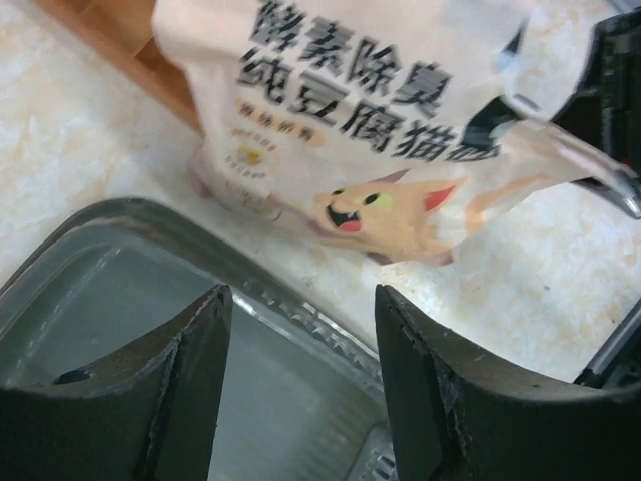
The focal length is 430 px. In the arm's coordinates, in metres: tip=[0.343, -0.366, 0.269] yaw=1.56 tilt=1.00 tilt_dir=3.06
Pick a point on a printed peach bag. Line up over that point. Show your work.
Printed peach bag: pixel (379, 102)
Where the gripper would land: (272, 296)
Gap right in the image ≈ 0.043 m
Gap up in the image ≈ 0.094 m
Image right, in the arm's axes = (cos(yaw), sin(yaw)) = (cos(1.56), sin(1.56)) = (0.011, 1.000)
Image up, in the arm's axes = (-sin(yaw), cos(yaw)) = (-1.000, 0.011)
Move = gap right · image right + gap up · image up = 0.043 · (0.011, 1.000) + 0.094 · (-1.000, 0.011) = (-0.094, 0.044) m
Goal = tip + move = (0.343, -0.366) + (-0.094, 0.044) = (0.249, -0.322) m
Distance to move = √((-0.094)² + 0.044²) = 0.104 m
Lined up to begin with (within 0.02 m)? 0.104 ≥ 0.02, so no
